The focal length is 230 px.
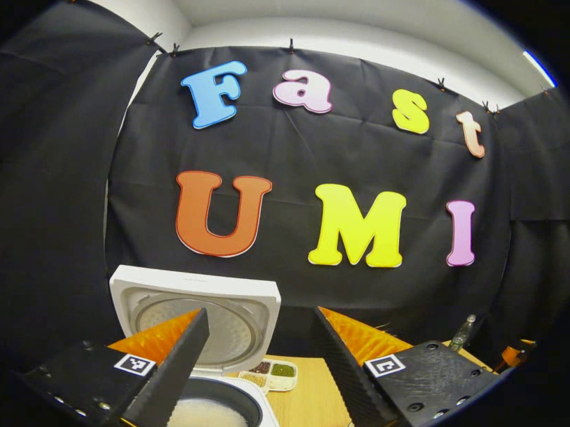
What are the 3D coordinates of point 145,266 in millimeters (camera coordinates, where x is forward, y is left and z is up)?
(620, 464, -201)

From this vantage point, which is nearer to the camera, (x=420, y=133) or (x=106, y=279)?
(x=106, y=279)

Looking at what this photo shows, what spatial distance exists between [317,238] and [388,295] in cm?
36.1

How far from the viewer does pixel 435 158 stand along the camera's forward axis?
0.735m

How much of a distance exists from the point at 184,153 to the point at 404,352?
2.622 feet

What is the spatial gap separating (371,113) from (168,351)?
93.5cm

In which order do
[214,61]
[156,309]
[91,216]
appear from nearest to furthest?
[156,309]
[91,216]
[214,61]

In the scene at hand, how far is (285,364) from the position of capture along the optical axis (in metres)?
0.531

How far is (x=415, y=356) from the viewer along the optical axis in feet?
0.208

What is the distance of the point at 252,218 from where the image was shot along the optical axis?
701 mm

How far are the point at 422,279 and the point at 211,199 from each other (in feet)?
2.724

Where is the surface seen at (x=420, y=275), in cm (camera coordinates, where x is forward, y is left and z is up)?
(69.2, -51.1, -26.1)

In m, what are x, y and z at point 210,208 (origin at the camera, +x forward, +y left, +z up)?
(0.688, 0.240, 0.017)

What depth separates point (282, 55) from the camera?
0.721 m

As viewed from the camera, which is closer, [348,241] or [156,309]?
[156,309]

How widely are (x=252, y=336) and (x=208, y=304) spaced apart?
0.092 m

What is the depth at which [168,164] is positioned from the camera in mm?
675

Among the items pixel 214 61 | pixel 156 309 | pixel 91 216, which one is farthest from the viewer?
pixel 214 61

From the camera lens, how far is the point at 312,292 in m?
0.695

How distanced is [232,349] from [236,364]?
0.164 ft

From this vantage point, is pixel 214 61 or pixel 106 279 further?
pixel 214 61

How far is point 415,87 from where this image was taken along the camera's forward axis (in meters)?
0.740

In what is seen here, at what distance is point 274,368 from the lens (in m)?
0.502
